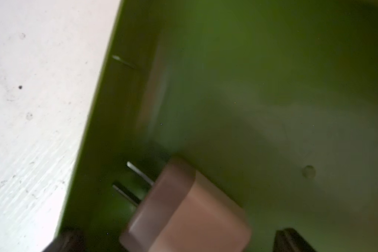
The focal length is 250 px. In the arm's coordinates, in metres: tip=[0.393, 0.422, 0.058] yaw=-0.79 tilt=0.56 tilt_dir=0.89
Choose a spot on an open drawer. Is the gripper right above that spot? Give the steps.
Open drawer: at (321, 117)
Where the gripper would land: (189, 233)
Gap right in the picture ≈ 0.066 m
Gap up in the picture ≈ 0.046 m
Picture right, in the arm's axes = (cos(yaw), sin(yaw)) = (cos(-0.79), sin(-0.79)) = (0.704, -0.710)
Picture up, in the arm's axes = (-sin(yaw), cos(yaw)) = (0.710, 0.704)
Move = gap right × picture right + gap up × picture up = 0.066 × (0.704, -0.710) + 0.046 × (0.710, 0.704) = (0.079, -0.014) m
Goal = tip + move = (0.393, 0.422) + (0.079, -0.014) = (0.472, 0.408) m
Distance to move = √(0.079² + (-0.014)²) = 0.080 m
Lined up (within 0.02 m)? 0.080 ≥ 0.02, so no
